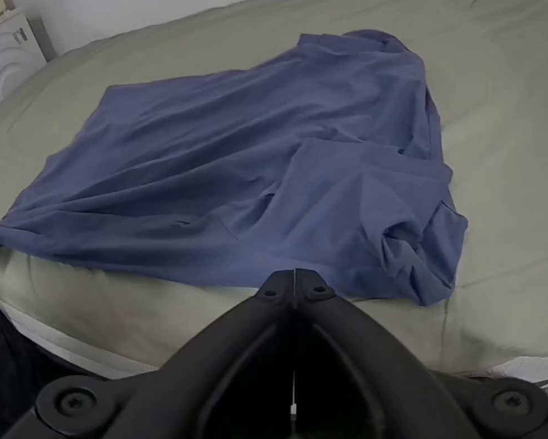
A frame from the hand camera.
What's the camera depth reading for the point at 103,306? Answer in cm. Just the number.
29.8
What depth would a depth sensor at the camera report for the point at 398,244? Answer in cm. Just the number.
23.7
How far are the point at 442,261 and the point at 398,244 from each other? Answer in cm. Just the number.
3.9
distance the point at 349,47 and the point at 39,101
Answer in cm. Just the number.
94.1
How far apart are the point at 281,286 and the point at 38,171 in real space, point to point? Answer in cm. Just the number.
60.3
